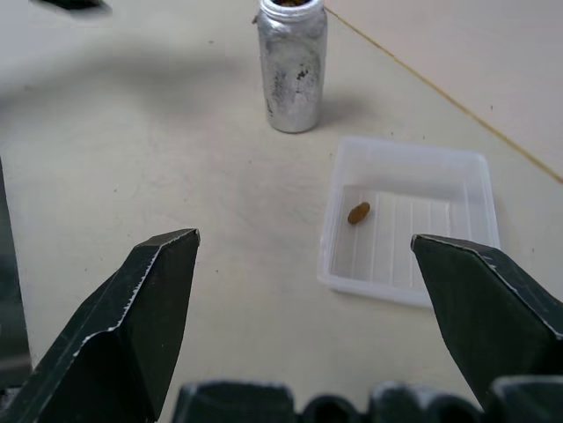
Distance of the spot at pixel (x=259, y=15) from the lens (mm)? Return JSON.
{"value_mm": 251}
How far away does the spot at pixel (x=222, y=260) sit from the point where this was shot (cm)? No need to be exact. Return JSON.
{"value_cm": 25}
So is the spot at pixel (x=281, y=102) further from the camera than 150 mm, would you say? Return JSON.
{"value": true}
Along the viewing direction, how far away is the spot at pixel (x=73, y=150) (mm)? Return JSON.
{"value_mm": 314}
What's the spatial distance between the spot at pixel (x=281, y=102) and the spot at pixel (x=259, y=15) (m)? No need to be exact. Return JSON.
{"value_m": 0.07}
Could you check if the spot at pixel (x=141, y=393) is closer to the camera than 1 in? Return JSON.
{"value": false}
